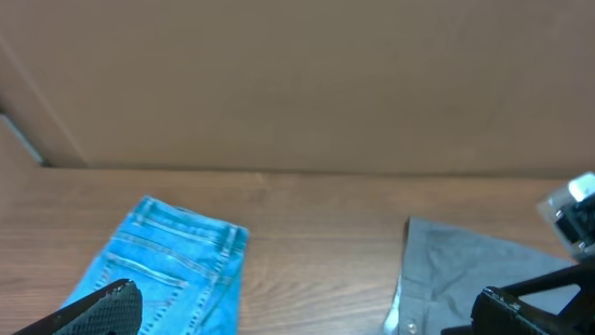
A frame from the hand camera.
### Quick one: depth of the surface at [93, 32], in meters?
0.529

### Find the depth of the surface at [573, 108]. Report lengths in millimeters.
615

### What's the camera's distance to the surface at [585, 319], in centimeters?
17.1

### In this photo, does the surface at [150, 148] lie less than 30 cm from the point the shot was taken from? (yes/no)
No

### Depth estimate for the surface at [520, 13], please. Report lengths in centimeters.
47.5

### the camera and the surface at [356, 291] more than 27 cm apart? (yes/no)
Yes

